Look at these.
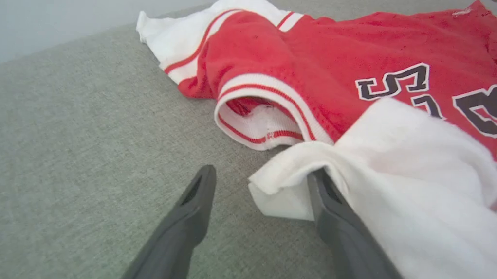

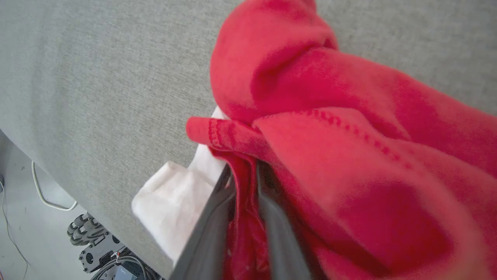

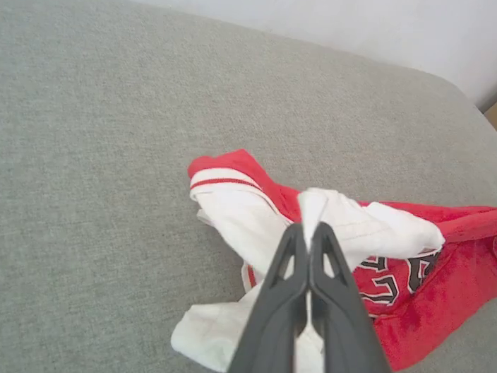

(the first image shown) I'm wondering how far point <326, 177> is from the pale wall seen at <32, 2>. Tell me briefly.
Roughly 40.5 centimeters.
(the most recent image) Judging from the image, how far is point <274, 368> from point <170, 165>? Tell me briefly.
~22.0 centimeters
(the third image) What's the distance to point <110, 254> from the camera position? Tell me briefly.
About 22.1 centimeters from the camera.
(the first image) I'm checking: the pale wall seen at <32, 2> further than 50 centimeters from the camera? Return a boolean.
false
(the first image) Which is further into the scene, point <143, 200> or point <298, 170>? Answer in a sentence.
Point <143, 200> is farther.
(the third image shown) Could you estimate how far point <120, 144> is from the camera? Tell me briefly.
Depth: 26.7 centimeters.
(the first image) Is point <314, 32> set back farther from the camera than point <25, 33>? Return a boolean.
false
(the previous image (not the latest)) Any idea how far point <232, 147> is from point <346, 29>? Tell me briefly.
Around 7.7 centimeters, point to point.
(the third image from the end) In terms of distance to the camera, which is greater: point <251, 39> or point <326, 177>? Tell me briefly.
Point <251, 39>, by depth.
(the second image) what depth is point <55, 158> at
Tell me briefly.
17.8 centimeters, roughly.
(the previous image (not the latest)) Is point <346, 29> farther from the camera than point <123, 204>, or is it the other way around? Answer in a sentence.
It's point <123, 204>.
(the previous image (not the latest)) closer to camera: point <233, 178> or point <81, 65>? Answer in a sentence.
Point <233, 178> is closer.
